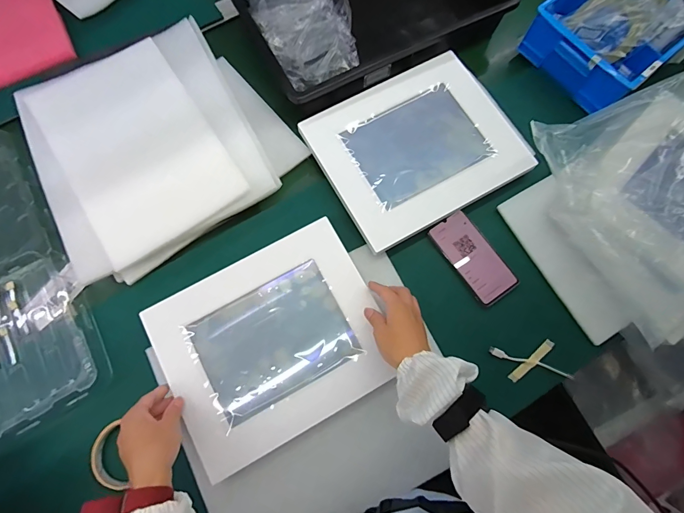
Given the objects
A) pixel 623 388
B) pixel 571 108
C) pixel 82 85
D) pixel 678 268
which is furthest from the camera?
pixel 623 388

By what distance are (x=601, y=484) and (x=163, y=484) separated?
1.327 ft

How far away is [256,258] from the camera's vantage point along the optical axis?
0.55m

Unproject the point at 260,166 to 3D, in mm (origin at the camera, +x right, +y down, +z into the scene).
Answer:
(-125, -137, 564)

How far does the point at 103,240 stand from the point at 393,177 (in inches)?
17.51

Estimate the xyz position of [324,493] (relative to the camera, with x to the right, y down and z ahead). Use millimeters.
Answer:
(-23, 314, 488)

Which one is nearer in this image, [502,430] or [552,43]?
[502,430]

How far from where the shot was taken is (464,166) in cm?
58.1

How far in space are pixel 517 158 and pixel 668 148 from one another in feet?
0.65

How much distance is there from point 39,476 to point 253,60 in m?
0.72

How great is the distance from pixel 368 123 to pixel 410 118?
7.0cm

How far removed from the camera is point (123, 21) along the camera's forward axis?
666mm

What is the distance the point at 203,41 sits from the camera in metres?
0.63

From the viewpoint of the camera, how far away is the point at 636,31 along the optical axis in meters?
0.59

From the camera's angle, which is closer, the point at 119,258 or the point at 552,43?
the point at 119,258

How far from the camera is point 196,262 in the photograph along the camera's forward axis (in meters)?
0.58

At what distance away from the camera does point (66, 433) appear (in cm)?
52.8

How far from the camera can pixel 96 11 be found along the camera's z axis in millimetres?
667

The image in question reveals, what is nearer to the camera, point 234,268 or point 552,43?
point 234,268

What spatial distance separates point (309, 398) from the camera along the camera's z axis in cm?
50.2

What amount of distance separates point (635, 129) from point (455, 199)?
287mm

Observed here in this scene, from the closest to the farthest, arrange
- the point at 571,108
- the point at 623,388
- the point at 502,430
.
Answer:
1. the point at 502,430
2. the point at 571,108
3. the point at 623,388

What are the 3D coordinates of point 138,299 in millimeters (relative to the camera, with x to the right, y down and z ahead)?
(-306, 65, 555)
